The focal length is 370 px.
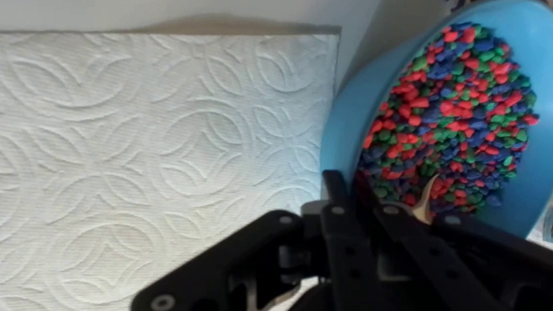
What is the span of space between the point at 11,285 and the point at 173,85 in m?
0.118

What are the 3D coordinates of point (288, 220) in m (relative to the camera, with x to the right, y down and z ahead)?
(0.004, 0.021, 0.119)

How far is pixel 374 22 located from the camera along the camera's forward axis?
212 mm

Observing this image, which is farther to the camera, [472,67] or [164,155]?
[472,67]

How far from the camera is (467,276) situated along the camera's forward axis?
0.088m

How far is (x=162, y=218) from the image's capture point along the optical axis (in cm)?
19.2

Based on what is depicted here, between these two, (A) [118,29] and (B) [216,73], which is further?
(B) [216,73]

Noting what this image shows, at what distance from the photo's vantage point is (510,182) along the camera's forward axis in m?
0.243

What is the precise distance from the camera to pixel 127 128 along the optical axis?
169 millimetres

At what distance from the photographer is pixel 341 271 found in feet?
0.293

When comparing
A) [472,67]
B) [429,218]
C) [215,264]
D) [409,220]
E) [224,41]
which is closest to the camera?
[215,264]

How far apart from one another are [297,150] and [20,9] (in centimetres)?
14.3

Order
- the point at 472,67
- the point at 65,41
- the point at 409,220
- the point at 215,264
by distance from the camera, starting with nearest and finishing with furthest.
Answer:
the point at 215,264 < the point at 409,220 < the point at 65,41 < the point at 472,67

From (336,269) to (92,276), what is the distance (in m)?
0.147

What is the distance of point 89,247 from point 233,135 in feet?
0.292

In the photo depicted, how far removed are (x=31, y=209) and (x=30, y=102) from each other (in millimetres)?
48

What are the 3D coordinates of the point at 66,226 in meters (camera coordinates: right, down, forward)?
(-0.098, 0.033, 0.171)

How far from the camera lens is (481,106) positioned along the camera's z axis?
0.217 metres

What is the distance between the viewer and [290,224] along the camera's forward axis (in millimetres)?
117

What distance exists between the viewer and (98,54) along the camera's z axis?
15.4 centimetres

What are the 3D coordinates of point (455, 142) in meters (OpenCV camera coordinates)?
(0.108, -0.008, 0.224)

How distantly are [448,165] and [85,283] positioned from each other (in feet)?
0.711

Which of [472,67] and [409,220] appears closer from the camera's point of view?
[409,220]
